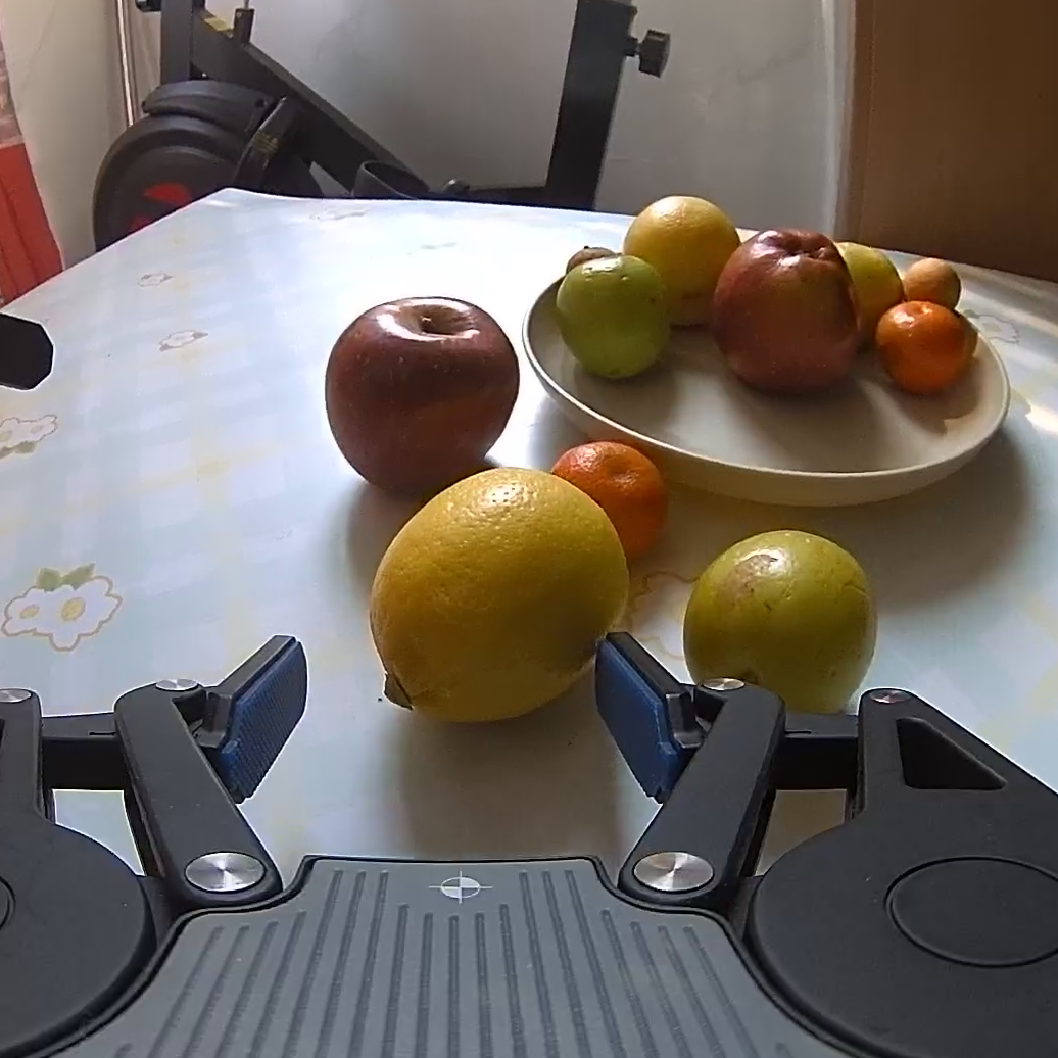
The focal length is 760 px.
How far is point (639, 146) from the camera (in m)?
1.06
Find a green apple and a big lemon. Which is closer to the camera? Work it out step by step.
Green apple: at (612, 316), depth ≈ 28.0 cm
Big lemon: at (499, 594), depth ≈ 13.3 cm
Compare the depths: 13.3 < 28.0
Closer to the camera: big lemon
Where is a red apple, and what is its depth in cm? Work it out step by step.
Position in the image: (423, 395)
Opposite edges: (333, 438), (510, 343)
Size in the image = √((510 − 333)² + (438 − 343)²) = 201 px
Physical size ≈ 6.4 cm
Depth = focal length × physical size / size in the image = 760 × 6.4 / 201 = 24.2 cm
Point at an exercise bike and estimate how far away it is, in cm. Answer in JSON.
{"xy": [309, 108], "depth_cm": 91.5}
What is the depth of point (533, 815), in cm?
15.8
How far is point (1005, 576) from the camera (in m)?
0.19
